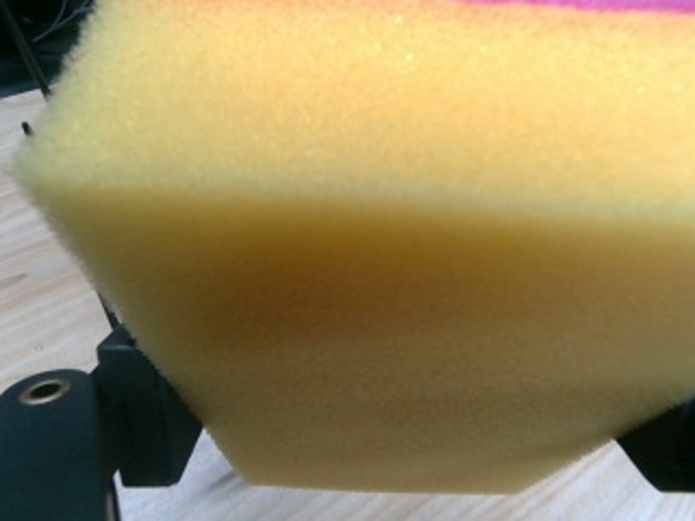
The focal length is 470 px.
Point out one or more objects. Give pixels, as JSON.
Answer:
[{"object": "yellow sponge", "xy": [431, 250]}]

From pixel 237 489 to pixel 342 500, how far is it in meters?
0.04

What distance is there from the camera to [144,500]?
7.51 inches

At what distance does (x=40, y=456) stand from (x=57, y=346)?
20.5 cm

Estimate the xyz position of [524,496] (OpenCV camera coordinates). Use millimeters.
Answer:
(75, 100, 199)

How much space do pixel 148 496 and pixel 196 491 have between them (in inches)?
0.75

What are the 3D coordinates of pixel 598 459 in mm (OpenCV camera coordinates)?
(112, 89, 210)

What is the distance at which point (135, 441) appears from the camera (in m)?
0.08

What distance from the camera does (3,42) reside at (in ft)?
4.84

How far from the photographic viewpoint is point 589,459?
8.25 inches

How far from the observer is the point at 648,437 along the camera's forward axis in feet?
0.25

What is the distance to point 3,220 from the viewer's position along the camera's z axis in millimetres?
275

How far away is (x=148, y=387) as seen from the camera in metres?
0.07

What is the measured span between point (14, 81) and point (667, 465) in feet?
6.69

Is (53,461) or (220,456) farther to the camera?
(220,456)

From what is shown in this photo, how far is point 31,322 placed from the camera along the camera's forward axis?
23.7cm
